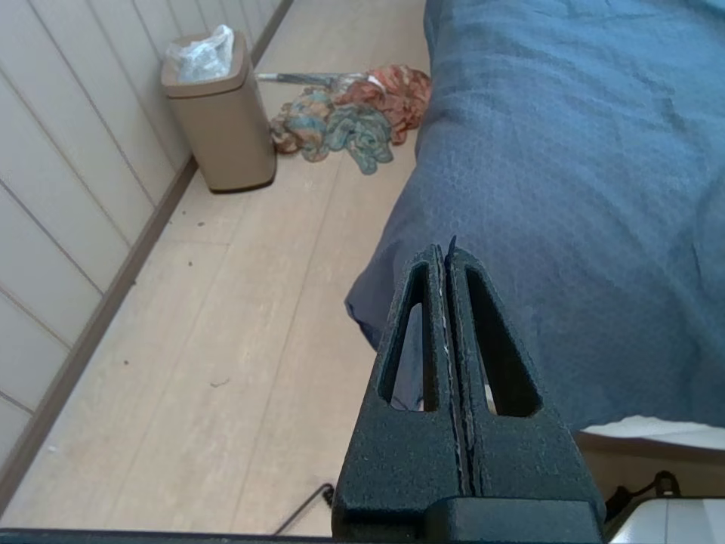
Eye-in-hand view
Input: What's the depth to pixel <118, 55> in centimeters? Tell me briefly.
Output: Estimated at 107.2 cm.
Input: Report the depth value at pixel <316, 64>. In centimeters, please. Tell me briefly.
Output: Approximately 158.4 cm.
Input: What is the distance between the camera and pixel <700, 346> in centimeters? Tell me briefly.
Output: Pixel <700, 346> sits about 35.7 cm away.
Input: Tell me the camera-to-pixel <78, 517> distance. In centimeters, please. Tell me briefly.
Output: I'd estimate 90.4 cm.
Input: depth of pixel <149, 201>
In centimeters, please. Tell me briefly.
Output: It's about 124.3 cm away.
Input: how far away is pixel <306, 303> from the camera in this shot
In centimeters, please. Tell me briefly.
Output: 108.7 cm, roughly.
